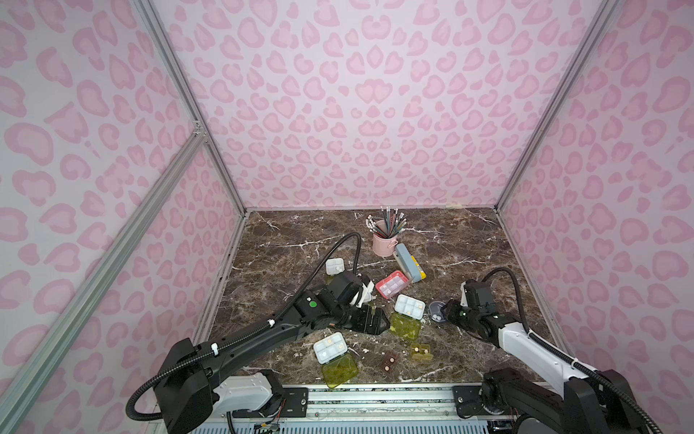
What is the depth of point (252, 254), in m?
1.085
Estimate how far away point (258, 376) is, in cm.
63.6
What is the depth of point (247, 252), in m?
1.092
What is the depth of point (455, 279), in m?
1.004
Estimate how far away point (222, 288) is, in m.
1.006
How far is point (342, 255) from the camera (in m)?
1.074
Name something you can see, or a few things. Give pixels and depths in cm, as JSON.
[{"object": "pink red rectangular pillbox", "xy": [395, 282], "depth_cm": 98.5}, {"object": "aluminium base rail", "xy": [420, 403], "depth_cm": 76.1}, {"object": "grey blue stapler", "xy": [402, 254], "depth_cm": 100.2}, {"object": "small yellow pillbox", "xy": [421, 352], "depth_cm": 81.9}, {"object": "yellow glue stick", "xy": [423, 275], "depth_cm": 99.0}, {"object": "small dark red pillbox", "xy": [390, 361], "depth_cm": 81.7}]
